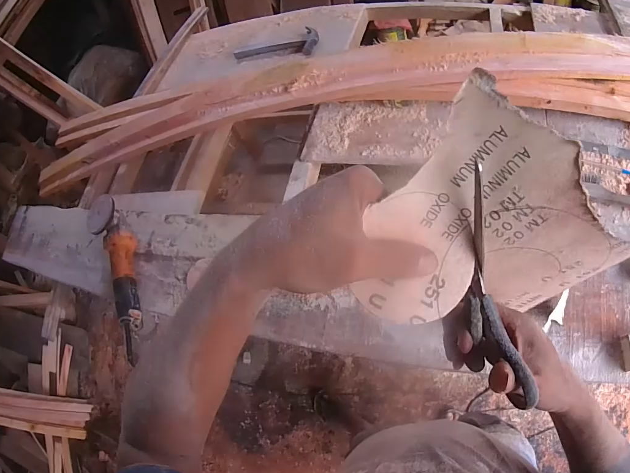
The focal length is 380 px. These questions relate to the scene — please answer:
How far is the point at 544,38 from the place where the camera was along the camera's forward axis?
1.903 feet

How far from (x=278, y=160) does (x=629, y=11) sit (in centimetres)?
169.7

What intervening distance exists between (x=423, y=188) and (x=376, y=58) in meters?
0.584

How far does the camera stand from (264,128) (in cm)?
186.9

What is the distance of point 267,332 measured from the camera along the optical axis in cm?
60.3

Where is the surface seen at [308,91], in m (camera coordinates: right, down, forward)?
(-0.026, -0.300, 0.749)

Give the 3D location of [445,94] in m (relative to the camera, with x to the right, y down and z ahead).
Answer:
(0.238, -0.280, 0.662)

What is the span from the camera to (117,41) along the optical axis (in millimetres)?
2300

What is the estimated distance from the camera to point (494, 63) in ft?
2.004

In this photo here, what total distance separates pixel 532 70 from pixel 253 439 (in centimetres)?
150.5

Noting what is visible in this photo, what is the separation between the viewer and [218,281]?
0.217 metres

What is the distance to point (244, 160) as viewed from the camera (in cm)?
188.7

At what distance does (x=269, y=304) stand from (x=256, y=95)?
0.452 m

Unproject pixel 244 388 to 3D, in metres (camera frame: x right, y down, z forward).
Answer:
(-0.309, 0.591, 1.410)

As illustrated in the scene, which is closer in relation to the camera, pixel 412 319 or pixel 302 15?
pixel 412 319

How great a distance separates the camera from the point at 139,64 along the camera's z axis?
7.459 ft

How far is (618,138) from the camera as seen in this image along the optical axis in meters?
0.581

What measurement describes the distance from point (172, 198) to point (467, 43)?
71.8cm

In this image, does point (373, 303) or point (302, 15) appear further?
point (302, 15)

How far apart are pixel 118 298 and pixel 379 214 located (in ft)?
2.111
